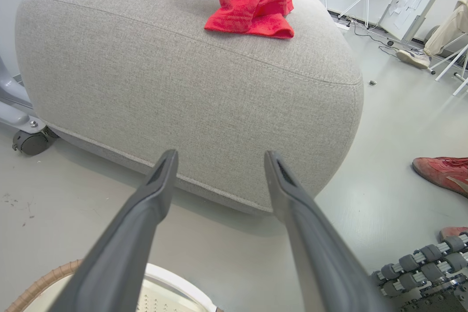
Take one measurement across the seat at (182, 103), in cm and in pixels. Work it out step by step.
Actual span: about 51.9 cm
Edges: (32, 103), (363, 103)
Span in the image = 363 - 32 = 331 px
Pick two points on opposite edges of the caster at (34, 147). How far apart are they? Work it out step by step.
Actual span: about 4.9 cm
Edges: (33, 133), (35, 155)
Span in the image = sqrt((35 - 33)^2 + (155 - 133)^2) = 22 px
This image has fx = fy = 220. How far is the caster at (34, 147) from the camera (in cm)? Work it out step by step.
Depth = focal length * actual span / span in the image = 220 * 4.9 / 22 = 49.0 cm
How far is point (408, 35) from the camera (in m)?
2.112
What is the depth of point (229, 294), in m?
0.357
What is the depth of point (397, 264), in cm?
31.9
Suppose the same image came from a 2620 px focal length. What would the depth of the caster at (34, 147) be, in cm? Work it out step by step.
Depth = focal length * actual span / span in the image = 2620 * 4.9 / 22 = 583.5 cm
